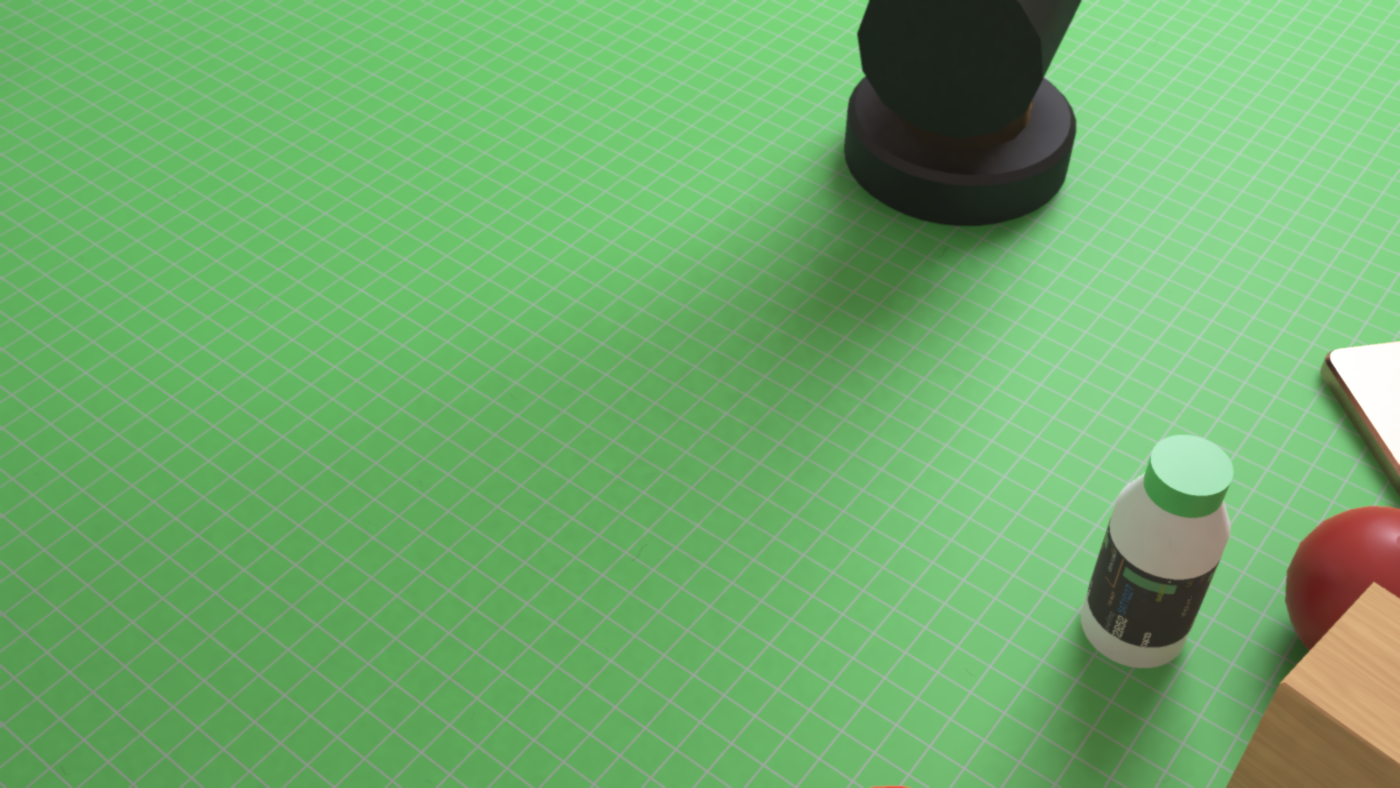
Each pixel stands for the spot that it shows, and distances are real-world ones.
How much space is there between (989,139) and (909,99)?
0.055m

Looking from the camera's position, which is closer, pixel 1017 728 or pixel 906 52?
pixel 1017 728

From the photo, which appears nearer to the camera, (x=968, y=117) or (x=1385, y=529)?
(x=1385, y=529)

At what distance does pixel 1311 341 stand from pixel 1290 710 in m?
0.290

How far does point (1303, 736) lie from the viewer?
504mm

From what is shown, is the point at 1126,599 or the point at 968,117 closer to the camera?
the point at 1126,599

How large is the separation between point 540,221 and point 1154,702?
408 millimetres

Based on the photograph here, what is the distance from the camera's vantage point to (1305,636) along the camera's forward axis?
58.5cm

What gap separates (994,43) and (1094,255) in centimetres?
13.5

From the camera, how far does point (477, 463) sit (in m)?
0.681

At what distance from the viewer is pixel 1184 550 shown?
0.550 m

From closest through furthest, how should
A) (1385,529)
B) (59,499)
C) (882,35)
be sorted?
(1385,529) < (59,499) < (882,35)

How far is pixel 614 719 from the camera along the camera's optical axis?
587 mm

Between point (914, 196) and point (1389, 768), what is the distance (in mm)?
401

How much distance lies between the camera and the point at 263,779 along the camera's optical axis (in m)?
0.569

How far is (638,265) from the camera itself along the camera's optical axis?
2.551ft

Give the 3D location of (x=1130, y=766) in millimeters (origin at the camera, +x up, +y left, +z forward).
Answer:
(-146, -169, 572)

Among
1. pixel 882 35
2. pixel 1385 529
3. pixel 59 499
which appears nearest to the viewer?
pixel 1385 529

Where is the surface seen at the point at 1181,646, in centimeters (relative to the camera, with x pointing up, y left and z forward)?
(-10.4, -19.9, 60.3)

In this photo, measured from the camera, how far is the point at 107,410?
0.705m

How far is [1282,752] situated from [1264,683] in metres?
0.085

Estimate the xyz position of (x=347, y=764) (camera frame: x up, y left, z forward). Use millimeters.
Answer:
(-145, 138, 573)

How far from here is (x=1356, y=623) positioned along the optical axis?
0.516 m
